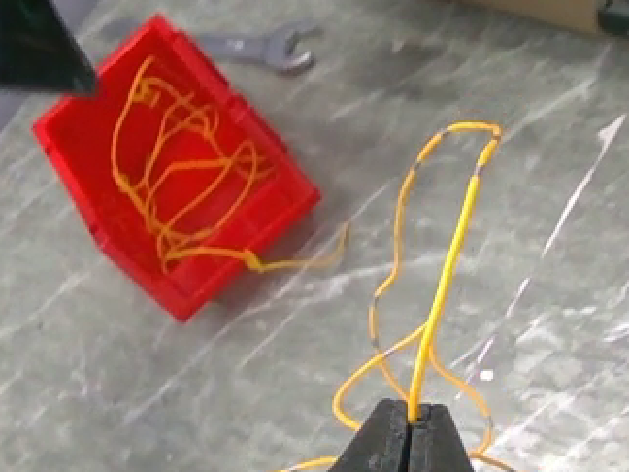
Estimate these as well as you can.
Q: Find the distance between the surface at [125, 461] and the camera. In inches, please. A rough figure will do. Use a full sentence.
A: The estimated depth of the surface at [125, 461] from the camera is 22 inches.
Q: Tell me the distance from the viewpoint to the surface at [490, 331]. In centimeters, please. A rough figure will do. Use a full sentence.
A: From the viewpoint of this photo, the surface at [490, 331] is 46 centimeters away.
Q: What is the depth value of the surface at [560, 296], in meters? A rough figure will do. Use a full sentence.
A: The camera sees the surface at [560, 296] at a depth of 0.45 meters.
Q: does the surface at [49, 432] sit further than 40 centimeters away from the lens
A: Yes.
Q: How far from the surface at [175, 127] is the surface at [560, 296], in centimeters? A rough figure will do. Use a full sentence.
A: In the real scene, the surface at [560, 296] and the surface at [175, 127] are separated by 32 centimeters, point to point.
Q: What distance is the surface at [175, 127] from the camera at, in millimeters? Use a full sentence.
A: The estimated depth of the surface at [175, 127] from the camera is 642 millimeters.
